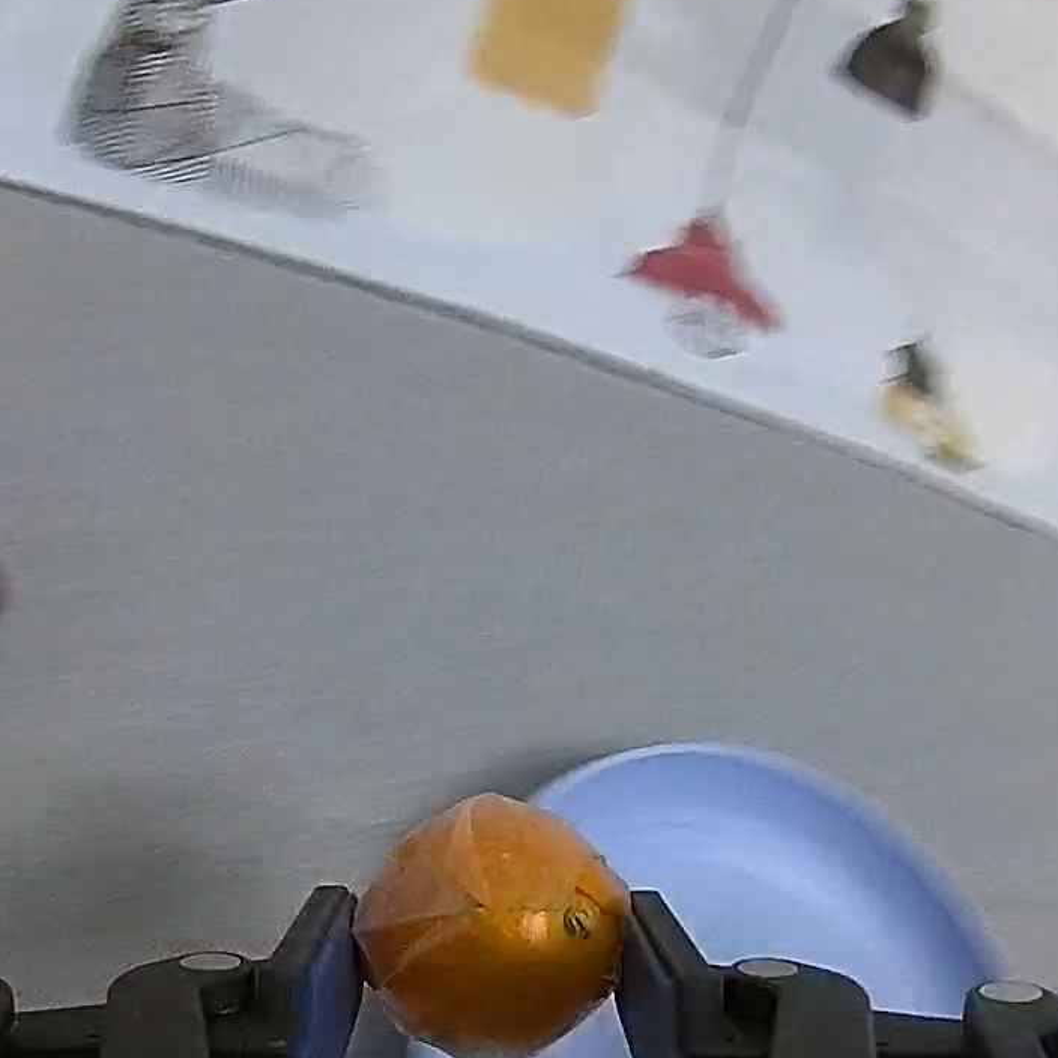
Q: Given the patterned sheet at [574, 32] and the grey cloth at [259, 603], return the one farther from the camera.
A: The more distant is the patterned sheet.
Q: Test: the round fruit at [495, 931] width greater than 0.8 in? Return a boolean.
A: true
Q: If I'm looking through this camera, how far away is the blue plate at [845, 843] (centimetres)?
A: 32.3 cm or so.
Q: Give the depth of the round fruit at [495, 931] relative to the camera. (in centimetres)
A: 13.3 cm, roughly.
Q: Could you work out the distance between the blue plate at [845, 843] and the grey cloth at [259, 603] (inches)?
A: Roughly 7.3 in in a straight line.
